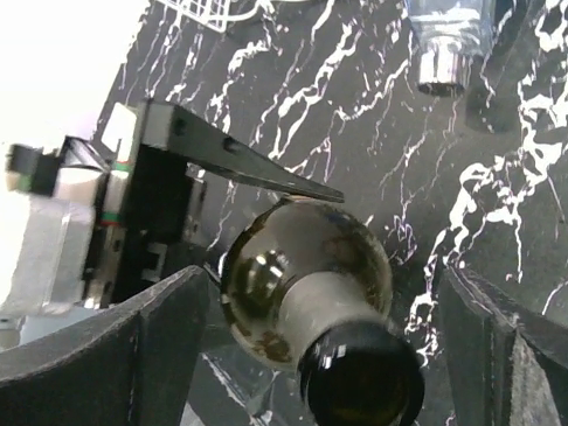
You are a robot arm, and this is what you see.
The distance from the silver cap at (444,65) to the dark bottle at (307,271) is 21.5 centimeters.
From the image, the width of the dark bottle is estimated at 6.2 centimeters.
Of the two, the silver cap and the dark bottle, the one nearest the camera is the dark bottle.
